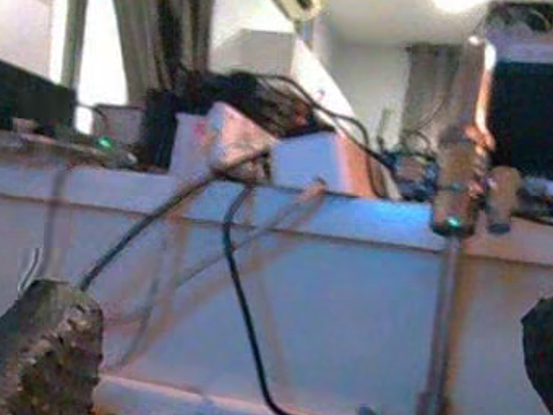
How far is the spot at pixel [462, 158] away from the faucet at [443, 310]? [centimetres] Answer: Just about 20.3 centimetres.
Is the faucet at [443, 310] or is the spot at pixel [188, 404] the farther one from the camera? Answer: My answer is the spot at pixel [188, 404].
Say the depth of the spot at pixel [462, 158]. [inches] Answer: That's 11.5 inches.
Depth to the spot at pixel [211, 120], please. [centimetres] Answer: 56.8 centimetres.
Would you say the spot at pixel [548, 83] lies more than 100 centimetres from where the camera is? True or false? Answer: False
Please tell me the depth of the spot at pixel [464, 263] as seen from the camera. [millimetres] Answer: Depth: 487 millimetres.
